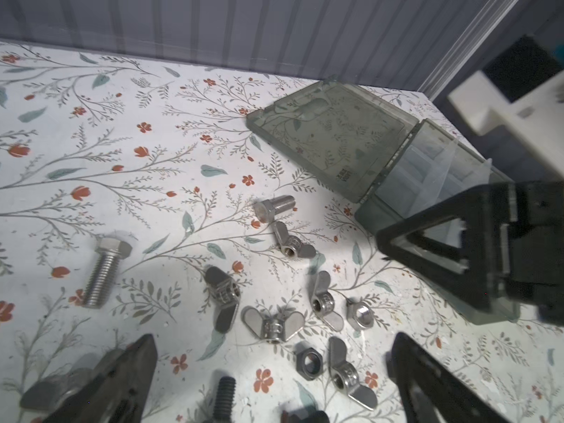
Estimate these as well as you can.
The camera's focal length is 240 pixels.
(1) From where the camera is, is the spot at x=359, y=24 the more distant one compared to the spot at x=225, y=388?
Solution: Yep.
